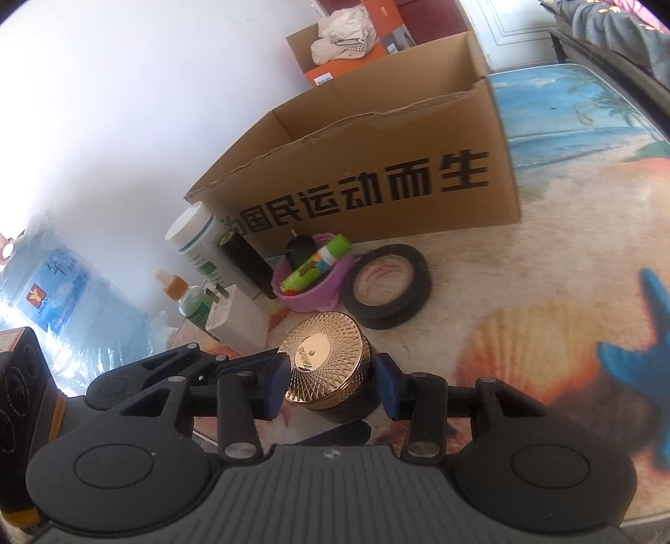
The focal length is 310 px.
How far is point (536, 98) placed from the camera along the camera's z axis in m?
0.286

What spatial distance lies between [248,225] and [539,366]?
0.279 m

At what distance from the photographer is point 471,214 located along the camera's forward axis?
0.209 metres

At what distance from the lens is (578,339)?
0.429 feet

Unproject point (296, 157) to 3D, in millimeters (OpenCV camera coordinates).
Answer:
(-27, -95, 216)

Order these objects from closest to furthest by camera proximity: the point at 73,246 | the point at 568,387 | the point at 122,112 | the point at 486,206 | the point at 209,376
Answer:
1. the point at 568,387
2. the point at 209,376
3. the point at 486,206
4. the point at 73,246
5. the point at 122,112

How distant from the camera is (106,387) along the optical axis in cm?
14.4

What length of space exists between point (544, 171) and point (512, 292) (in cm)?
13.1

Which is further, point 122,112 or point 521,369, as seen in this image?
point 122,112

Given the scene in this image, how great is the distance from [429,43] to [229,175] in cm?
26.6

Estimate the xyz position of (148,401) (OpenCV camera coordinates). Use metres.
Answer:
(-0.051, 0.031, 0.071)

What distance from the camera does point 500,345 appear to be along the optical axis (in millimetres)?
157

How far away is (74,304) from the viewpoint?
0.432 meters

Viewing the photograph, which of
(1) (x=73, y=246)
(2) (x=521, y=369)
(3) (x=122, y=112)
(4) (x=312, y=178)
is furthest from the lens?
(3) (x=122, y=112)

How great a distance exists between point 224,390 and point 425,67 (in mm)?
379

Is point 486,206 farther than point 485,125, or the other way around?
point 486,206

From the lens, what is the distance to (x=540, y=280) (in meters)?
0.165

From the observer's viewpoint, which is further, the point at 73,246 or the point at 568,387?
the point at 73,246

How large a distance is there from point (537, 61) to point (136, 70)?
6.558 ft

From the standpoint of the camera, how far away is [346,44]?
1017mm

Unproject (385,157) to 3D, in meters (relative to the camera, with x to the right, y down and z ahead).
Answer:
(0.035, -0.086, 0.193)

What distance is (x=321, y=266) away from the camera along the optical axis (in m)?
0.236

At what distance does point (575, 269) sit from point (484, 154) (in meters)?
0.093
